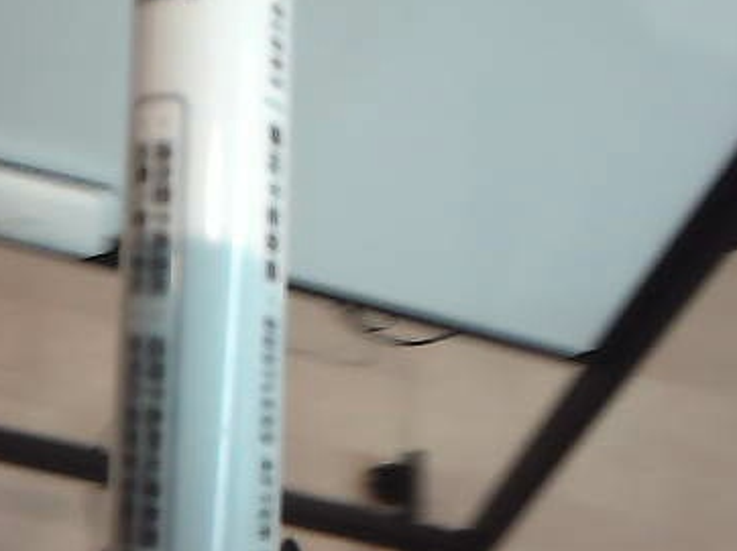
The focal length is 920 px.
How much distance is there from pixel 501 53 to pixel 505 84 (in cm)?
2.4

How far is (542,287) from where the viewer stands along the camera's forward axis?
0.75 m

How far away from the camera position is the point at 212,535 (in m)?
0.07

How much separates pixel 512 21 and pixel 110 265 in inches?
14.43

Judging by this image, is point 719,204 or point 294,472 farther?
point 294,472

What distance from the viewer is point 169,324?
0.240 feet

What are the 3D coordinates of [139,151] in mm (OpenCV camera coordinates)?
(-19, -10, 75)

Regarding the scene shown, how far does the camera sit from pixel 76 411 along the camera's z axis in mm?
1384

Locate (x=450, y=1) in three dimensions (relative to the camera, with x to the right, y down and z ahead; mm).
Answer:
(52, -172, 573)

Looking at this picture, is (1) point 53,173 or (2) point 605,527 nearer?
(1) point 53,173

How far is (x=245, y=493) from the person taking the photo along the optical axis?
0.08m

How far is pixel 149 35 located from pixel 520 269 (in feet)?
2.22

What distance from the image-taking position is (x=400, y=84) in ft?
2.03

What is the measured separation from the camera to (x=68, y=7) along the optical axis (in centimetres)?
59.0

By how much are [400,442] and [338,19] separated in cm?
102.2

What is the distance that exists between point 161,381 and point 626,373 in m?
0.76

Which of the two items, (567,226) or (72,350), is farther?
(72,350)

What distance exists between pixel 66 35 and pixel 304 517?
2.014ft

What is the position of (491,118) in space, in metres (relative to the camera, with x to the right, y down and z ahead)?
(0.084, -0.107, 0.636)

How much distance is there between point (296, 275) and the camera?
0.76 meters

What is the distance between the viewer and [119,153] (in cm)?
67.8
